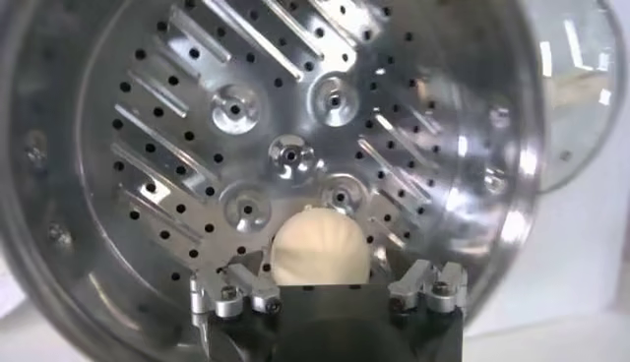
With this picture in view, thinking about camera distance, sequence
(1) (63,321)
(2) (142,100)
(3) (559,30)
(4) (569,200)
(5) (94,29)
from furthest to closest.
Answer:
(4) (569,200)
(3) (559,30)
(2) (142,100)
(5) (94,29)
(1) (63,321)

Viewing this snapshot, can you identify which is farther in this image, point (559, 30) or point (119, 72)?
point (559, 30)

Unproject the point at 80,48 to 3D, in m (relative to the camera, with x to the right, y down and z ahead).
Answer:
(-0.136, -0.079, 0.183)

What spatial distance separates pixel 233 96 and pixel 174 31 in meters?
0.054

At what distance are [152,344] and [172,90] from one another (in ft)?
0.541

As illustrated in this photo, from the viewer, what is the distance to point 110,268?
8.42 inches

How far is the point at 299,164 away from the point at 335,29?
0.102 meters

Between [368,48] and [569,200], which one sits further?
[569,200]

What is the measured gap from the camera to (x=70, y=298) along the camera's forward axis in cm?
19.0

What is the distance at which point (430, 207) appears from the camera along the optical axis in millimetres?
276

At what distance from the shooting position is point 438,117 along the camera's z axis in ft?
0.861

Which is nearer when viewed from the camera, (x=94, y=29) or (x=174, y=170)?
(x=94, y=29)

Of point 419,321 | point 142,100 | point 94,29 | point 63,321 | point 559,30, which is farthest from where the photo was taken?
point 559,30

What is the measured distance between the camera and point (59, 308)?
16.5 cm

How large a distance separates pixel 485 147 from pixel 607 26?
0.384 meters

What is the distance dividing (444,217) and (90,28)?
281 millimetres

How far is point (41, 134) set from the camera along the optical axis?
0.172 meters

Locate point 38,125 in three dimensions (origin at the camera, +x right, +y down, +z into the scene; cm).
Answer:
(-14.6, -3.2, 16.9)

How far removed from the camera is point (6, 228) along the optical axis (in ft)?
0.548

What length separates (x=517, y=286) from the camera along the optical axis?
1.696 ft

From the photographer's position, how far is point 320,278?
23.1 cm

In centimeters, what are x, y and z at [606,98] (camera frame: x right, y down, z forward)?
(42.6, -13.0, 47.3)
